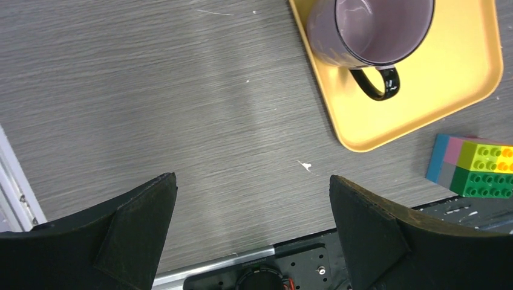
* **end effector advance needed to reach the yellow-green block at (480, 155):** 9.7 centimetres
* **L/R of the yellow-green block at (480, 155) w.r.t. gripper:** Right
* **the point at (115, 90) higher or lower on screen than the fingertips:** Higher
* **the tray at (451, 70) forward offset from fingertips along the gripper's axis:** 19.6 centimetres
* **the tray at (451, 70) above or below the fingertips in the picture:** Above
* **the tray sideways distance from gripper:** Right: 24.6 centimetres
